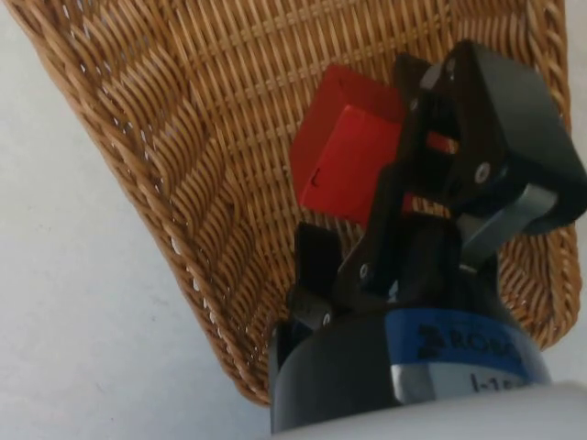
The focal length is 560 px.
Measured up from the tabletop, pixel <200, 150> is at 2.3 centimeters.
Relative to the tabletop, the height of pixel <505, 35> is 4.5 centimeters.
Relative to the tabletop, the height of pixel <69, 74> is 5.8 centimeters.
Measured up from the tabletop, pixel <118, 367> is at 0.0 centimeters.
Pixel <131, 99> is 4.5 centimeters above the tabletop.
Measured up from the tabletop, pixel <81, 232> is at 0.0 centimeters.
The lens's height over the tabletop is 27.3 centimeters.
